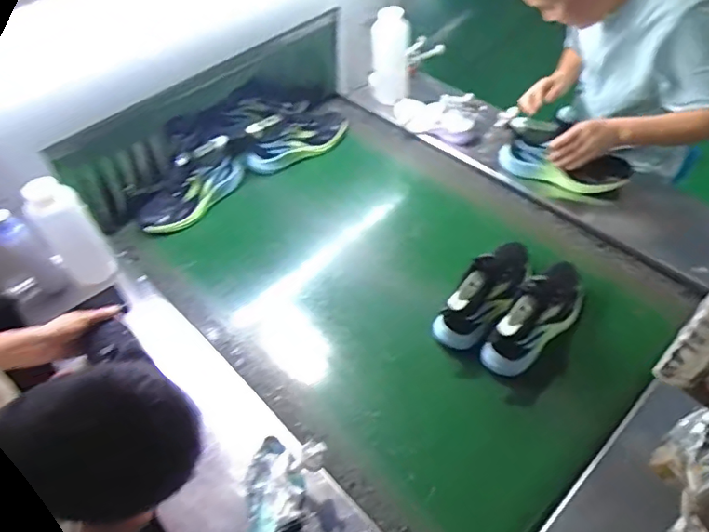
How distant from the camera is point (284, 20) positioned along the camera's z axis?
128.8cm

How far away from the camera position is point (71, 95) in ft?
4.45

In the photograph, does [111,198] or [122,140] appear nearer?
[122,140]

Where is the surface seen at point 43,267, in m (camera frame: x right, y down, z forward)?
(-0.698, 0.003, 1.195)

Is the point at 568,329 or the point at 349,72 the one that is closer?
the point at 568,329

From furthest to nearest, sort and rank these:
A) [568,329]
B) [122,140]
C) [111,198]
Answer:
[111,198], [122,140], [568,329]

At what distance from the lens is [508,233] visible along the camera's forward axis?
122.9cm

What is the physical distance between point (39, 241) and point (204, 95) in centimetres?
50.4

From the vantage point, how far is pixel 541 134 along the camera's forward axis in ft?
4.11

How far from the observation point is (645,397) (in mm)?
907

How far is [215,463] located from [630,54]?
1.22 m

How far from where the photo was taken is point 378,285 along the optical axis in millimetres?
1177

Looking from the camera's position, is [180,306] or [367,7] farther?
[367,7]

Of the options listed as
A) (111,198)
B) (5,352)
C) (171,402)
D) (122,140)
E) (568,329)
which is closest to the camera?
(171,402)

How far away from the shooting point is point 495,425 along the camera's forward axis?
0.96m

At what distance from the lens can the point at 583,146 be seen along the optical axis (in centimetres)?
118.9

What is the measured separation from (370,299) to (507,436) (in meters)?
0.39

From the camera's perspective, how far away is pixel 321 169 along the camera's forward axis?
4.811 feet

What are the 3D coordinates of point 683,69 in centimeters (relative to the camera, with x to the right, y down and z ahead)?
(69.5, -41.6, 112.7)

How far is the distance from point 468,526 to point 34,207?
97.3 centimetres

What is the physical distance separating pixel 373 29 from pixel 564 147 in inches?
23.42

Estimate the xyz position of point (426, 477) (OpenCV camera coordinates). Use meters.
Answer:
(0.122, 0.358, 0.903)

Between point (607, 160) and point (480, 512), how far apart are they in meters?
0.81
